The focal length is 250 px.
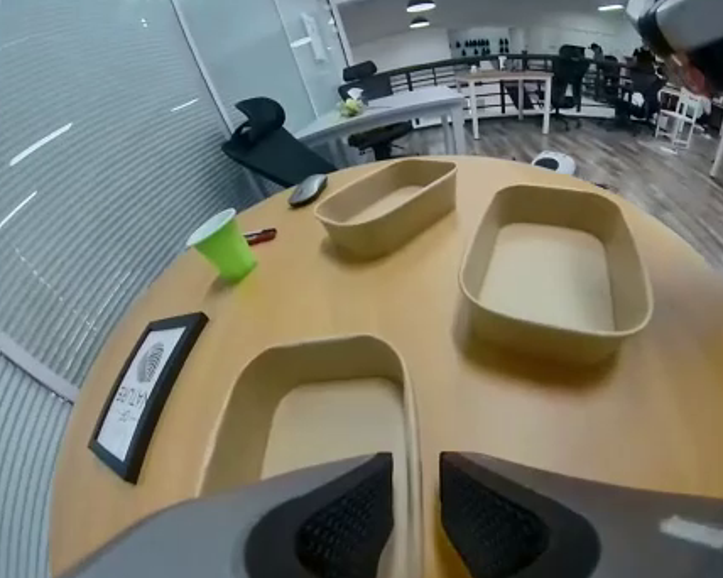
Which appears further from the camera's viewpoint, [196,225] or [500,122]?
[500,122]

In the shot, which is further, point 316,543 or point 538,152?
point 538,152

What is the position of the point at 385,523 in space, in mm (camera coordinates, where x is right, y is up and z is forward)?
(6, -103, 85)

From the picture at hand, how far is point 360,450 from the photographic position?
13.3 centimetres

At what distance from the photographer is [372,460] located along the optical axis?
0.303ft

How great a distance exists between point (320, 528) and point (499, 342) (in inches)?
5.50

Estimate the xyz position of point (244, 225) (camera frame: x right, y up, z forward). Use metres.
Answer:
(-0.245, 0.135, 0.529)

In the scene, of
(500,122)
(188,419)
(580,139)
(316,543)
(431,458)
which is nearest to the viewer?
(316,543)

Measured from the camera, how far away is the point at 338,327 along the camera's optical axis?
217 millimetres

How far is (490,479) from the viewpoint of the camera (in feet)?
0.20

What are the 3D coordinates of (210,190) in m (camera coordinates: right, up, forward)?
(-0.603, 0.399, 0.963)

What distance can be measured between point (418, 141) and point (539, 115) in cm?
195.5

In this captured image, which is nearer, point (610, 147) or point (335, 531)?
point (335, 531)

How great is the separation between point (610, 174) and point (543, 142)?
0.99 meters

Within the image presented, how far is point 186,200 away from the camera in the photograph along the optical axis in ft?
2.80

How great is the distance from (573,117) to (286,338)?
483.9 cm

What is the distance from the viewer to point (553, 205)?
19.8 cm

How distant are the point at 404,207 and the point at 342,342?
159 mm

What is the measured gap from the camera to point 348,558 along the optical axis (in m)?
0.06

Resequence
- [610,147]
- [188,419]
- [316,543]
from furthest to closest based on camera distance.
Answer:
[610,147]
[188,419]
[316,543]

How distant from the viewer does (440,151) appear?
2.76 metres

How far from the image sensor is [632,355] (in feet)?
0.34

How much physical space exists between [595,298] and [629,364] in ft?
0.18
